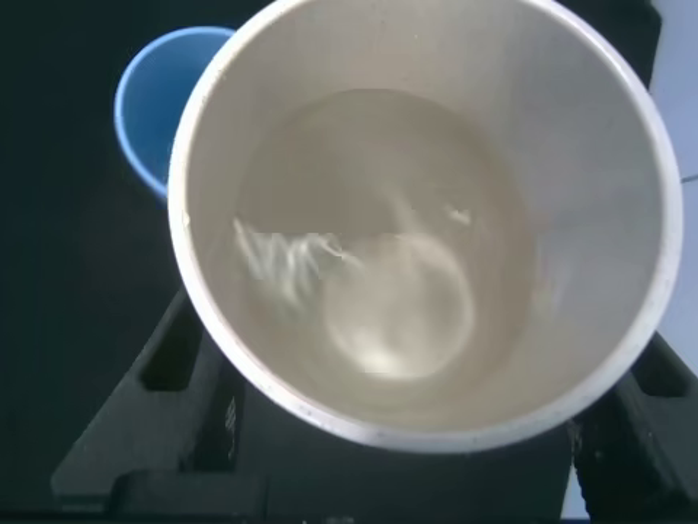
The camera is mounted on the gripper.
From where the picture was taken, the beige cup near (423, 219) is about 0.13 metres away.
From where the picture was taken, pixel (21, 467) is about 0.25 metres away.
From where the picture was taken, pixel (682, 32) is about 0.38 metres away.
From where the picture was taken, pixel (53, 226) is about 0.27 metres away.
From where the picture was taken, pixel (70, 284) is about 0.27 metres away.
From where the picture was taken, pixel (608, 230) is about 0.09 metres away.
